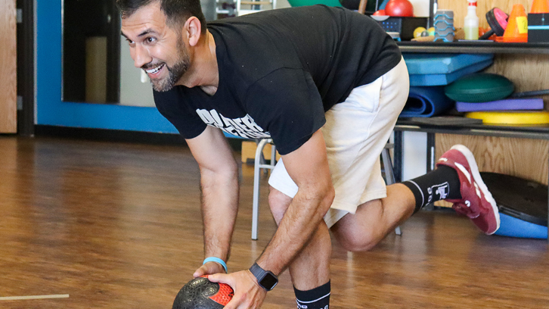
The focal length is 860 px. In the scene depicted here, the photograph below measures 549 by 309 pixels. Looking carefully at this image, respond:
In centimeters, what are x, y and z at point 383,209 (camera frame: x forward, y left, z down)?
(242, -31, 16)

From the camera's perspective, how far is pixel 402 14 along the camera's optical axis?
169 inches

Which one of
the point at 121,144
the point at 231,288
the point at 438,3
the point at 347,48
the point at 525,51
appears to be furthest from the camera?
the point at 121,144

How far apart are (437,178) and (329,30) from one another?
0.98 m

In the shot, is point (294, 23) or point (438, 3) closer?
point (294, 23)

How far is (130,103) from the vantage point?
24.5ft

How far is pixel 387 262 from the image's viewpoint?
3267 mm

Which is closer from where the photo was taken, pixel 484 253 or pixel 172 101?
pixel 172 101

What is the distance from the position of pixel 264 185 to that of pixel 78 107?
3.18 metres

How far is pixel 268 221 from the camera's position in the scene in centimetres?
408

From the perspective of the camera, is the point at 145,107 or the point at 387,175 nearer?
the point at 387,175

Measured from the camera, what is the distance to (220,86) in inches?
74.2

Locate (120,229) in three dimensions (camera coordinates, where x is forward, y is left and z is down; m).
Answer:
(3.84, 0.69, 0.34)

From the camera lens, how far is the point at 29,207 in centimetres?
434

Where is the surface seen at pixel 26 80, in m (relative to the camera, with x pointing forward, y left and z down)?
(7.95, 2.30, -0.68)

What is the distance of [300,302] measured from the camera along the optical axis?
6.80 ft

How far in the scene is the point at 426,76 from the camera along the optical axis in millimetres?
3968

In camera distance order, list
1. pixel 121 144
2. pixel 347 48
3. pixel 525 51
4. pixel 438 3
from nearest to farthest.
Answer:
pixel 347 48, pixel 525 51, pixel 438 3, pixel 121 144

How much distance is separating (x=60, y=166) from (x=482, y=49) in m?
3.20

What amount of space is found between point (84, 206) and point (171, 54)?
2.79 metres

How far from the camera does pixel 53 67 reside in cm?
794

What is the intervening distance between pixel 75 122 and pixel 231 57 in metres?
6.24

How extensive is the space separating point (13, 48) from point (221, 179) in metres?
6.11
